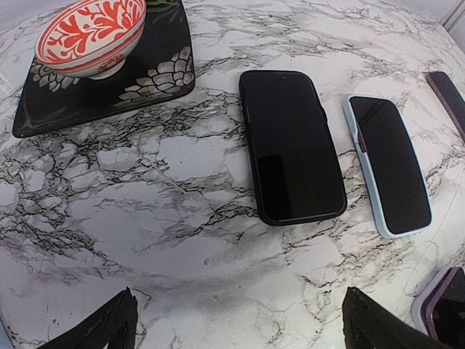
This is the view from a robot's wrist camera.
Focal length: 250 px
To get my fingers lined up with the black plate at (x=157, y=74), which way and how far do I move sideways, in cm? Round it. I'd say 8 cm left.
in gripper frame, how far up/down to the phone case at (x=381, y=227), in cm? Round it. You'd move 3 cm down.
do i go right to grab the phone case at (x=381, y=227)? Yes.
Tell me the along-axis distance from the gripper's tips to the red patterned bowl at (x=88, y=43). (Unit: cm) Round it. Around 19 cm forward.
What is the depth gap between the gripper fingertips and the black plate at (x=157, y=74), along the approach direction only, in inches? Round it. 7 in.
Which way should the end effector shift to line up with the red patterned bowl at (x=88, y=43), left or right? It's left for the red patterned bowl at (x=88, y=43).
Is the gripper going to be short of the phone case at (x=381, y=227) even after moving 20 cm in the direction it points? No.
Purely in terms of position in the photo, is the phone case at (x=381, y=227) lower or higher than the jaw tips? In the photo, the phone case at (x=381, y=227) appears higher than the jaw tips.
